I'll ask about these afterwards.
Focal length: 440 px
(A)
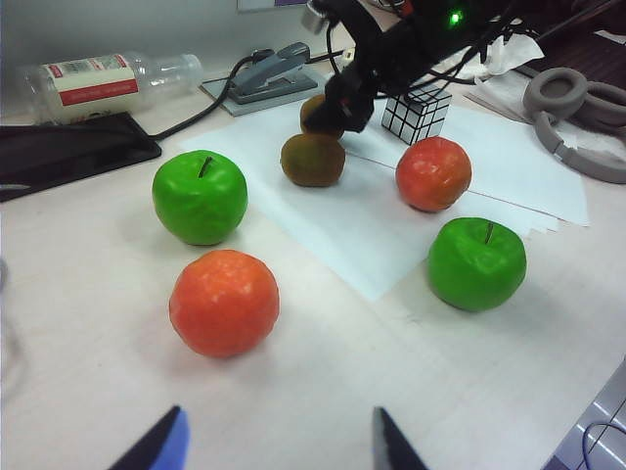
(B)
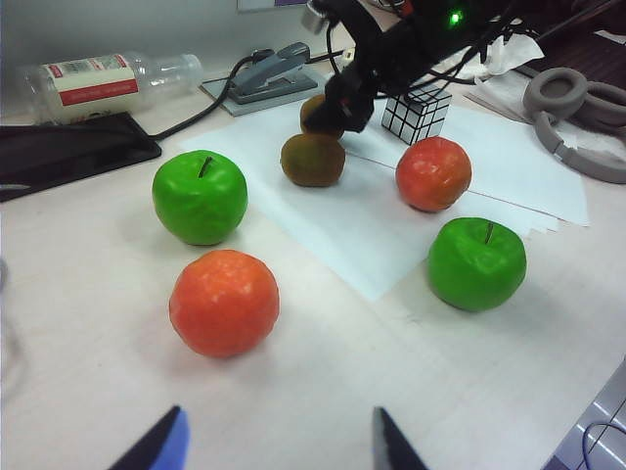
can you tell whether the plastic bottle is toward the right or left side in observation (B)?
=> left
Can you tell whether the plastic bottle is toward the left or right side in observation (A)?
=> left
